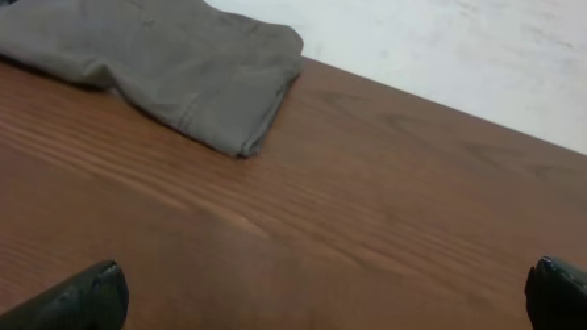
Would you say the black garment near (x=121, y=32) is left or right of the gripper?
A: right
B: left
B: left
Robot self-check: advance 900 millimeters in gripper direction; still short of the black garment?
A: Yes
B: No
B: No
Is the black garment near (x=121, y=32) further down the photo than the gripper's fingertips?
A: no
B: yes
A: no
